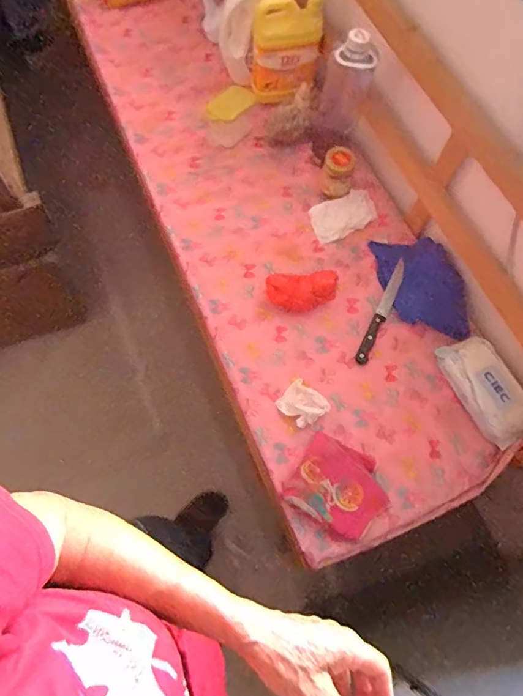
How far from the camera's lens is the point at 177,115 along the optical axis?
44.91 inches

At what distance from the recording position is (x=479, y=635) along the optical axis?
0.816 meters

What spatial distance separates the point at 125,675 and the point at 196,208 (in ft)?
2.948

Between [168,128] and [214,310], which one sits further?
[168,128]

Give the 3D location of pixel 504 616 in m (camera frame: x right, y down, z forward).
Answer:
(0.423, 0.468, 0.808)

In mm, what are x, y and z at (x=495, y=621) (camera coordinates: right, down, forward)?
(409, 480, 813)

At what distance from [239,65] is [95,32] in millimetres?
459

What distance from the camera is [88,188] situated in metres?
1.008

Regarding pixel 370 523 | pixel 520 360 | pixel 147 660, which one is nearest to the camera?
pixel 147 660

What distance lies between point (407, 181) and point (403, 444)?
552 millimetres

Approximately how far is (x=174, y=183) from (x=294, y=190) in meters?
0.268

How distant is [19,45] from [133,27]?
539 millimetres

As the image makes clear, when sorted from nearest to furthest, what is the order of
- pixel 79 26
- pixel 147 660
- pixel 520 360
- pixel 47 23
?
1. pixel 147 660
2. pixel 520 360
3. pixel 79 26
4. pixel 47 23

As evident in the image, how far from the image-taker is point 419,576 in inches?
36.30

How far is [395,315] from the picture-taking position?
0.913 m

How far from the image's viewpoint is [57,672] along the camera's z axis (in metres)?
0.246

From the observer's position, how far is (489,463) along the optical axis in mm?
797

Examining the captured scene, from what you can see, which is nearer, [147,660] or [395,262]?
[147,660]

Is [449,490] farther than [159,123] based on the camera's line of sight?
No

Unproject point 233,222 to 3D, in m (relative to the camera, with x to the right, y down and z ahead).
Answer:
(-0.060, -0.273, 1.008)

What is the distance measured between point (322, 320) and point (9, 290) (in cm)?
71.6

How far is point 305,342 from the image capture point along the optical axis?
2.872 feet

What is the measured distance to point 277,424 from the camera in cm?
82.6
